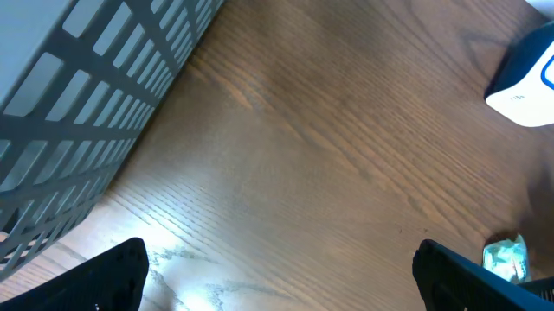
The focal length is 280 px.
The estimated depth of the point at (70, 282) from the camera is six centimetres.
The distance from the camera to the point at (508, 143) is forty-one centimetres.
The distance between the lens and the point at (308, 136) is thirty-six centimetres.
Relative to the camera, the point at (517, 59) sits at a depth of thirty-eight centimetres.
